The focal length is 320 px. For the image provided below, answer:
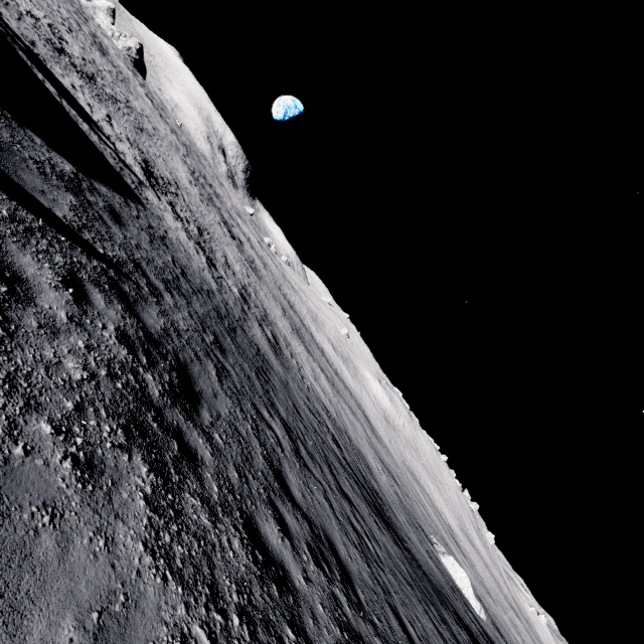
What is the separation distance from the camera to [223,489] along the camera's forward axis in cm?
378

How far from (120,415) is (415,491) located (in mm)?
54403

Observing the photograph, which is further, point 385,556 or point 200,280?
point 200,280

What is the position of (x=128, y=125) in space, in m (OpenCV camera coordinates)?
(-15.24, -15.47, 25.33)

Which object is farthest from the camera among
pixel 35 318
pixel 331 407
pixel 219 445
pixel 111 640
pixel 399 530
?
pixel 331 407

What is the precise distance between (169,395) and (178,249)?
12106 millimetres

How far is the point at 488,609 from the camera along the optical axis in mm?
38625

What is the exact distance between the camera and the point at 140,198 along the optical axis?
14406 millimetres

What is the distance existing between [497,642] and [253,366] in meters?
30.5

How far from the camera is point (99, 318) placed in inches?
153

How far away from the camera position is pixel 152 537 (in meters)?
2.37

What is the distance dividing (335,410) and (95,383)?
90.2 feet

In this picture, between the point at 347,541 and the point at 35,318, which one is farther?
the point at 347,541

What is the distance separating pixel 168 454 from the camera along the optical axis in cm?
326

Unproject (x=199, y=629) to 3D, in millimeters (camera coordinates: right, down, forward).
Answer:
(-836, 2103, 2203)

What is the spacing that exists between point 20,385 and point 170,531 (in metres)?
1.55

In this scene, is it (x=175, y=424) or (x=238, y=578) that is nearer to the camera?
(x=238, y=578)

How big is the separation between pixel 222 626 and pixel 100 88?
33.9 meters

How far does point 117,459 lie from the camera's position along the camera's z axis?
2584mm

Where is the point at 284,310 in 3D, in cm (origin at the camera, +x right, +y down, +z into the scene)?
(-501, -154, 4278)

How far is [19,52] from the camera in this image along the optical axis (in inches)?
468

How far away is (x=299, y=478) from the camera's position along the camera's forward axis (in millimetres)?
6965

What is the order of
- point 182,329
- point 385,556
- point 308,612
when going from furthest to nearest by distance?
point 385,556, point 182,329, point 308,612
